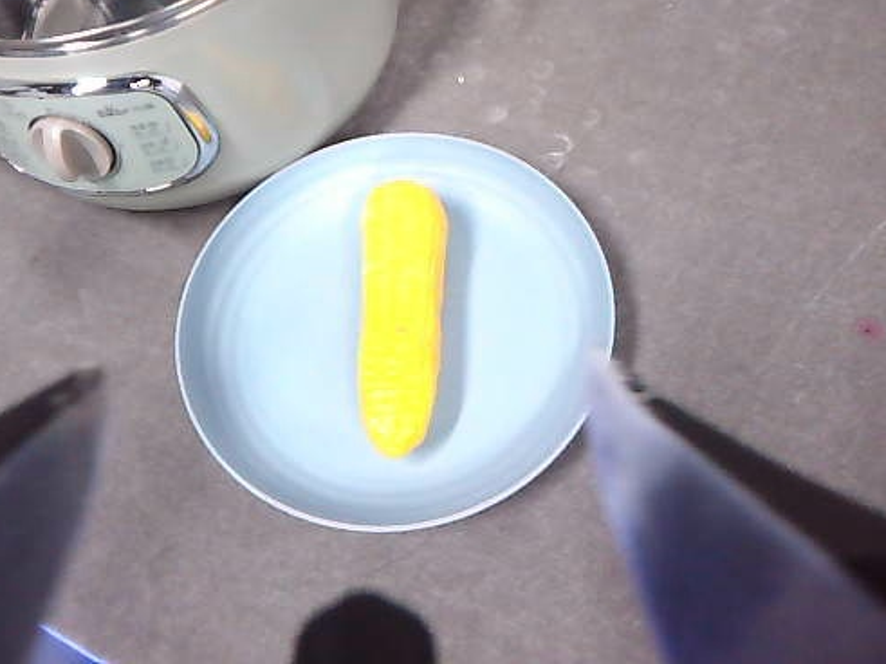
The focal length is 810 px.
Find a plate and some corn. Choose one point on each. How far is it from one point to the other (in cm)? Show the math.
Plate: at (271, 302), depth ≈ 40.4 cm
Corn: at (403, 217), depth ≈ 37.5 cm
Offset in the image plane ≈ 7.6 cm
Depth offset = 40.4 - 37.5 = 2.9 cm
Total distance = √(offset in the image plane² + depth offset²) = √(7.6² + 2.9²) = 8.1 cm
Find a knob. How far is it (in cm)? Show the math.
Location: (71, 145)
Edge pixels: (48, 116), (98, 178)
Size in pixels = √((98 - 48)² + (178 - 116)²) = 80 px
Real size ≈ 3.6 cm
Distance from the camera = focal length × real size / size in pixels = 810 × 3.6 / 80 = 36.5 cm
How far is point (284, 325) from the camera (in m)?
0.40
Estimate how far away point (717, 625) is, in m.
0.06
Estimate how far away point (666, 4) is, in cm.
46.6
